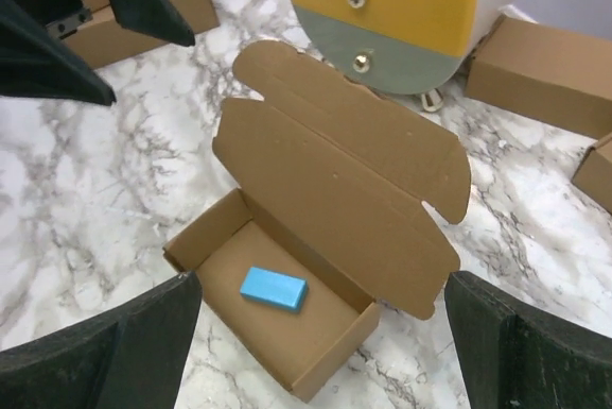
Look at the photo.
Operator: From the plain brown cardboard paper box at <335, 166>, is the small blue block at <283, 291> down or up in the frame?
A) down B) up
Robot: A
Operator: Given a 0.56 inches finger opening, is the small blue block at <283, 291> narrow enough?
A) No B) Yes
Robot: A
